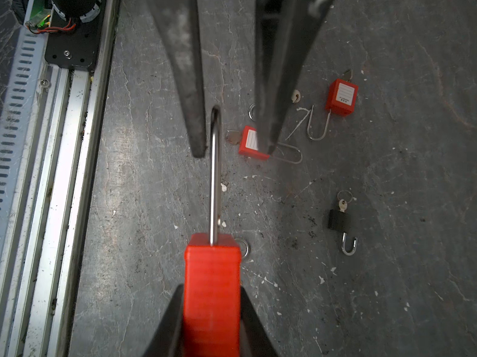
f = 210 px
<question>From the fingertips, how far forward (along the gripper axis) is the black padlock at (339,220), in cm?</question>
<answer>19.1 cm.</answer>
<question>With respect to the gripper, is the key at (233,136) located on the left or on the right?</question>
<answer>Right.</answer>
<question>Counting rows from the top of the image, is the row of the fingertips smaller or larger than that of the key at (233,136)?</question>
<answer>Larger.</answer>
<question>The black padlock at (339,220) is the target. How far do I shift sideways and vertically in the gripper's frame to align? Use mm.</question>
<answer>201 mm right; 108 mm down.</answer>
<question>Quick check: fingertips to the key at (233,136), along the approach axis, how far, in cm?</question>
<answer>24.7 cm.</answer>
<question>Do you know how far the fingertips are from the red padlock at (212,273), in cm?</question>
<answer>2.8 cm.</answer>
